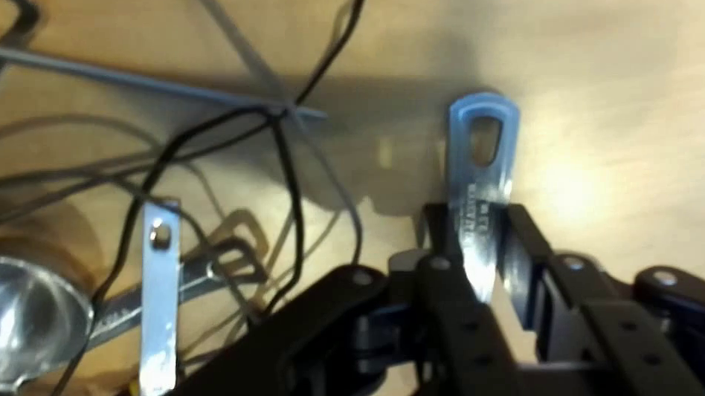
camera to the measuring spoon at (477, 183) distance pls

Roughly 6.3 inches

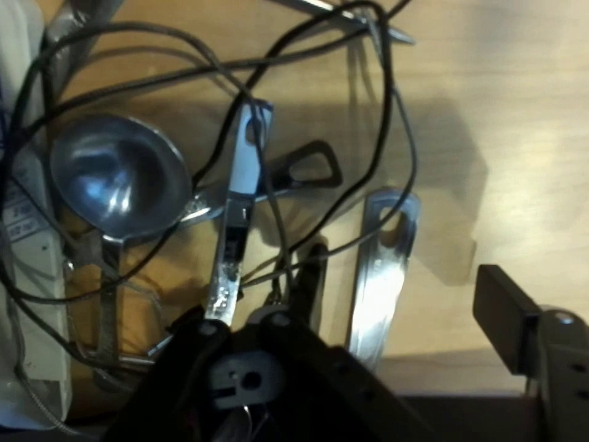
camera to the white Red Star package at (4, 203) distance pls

Roughly 6.0 inches

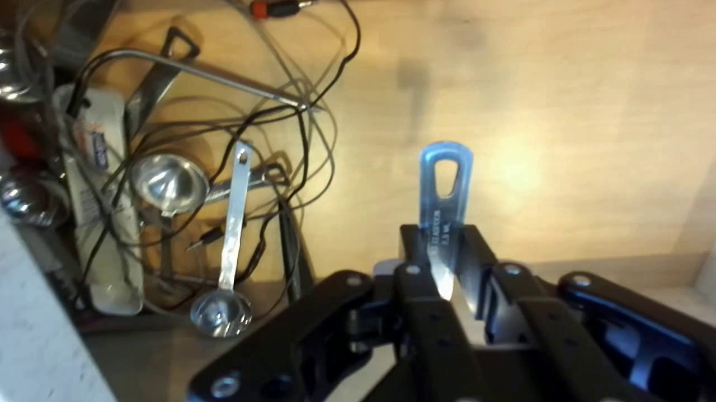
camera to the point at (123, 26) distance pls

Roughly 8.3 inches

